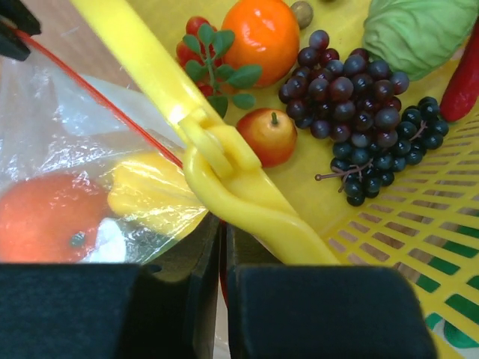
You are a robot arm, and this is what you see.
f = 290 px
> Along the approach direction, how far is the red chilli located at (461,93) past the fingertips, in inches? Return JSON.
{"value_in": 6.6}
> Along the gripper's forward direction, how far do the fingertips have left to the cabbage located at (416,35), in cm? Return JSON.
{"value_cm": 16.7}
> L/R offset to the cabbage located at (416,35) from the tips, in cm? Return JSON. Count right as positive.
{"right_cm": 15.7}
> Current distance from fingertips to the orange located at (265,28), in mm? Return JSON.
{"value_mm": 197}
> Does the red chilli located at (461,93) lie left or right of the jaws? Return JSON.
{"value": "right"}
